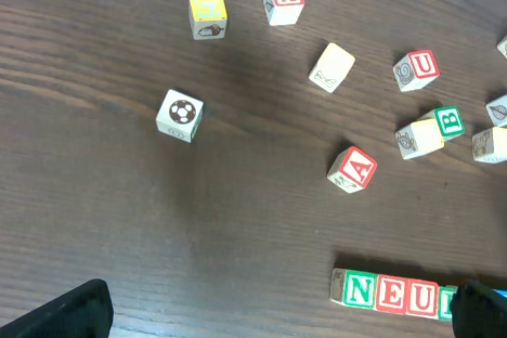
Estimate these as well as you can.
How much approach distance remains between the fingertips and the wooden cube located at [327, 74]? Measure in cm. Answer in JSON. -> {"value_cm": 27.7}
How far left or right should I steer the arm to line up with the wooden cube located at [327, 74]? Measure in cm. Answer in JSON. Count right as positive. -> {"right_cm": 4.7}
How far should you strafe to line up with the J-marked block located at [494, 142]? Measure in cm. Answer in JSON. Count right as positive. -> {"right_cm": 22.3}
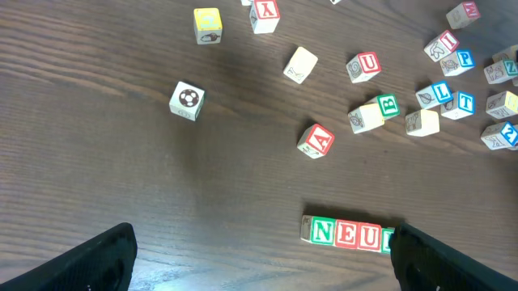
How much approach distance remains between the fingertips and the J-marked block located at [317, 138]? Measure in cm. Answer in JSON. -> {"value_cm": 21.7}
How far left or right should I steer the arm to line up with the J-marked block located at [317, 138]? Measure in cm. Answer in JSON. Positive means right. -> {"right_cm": 6.8}
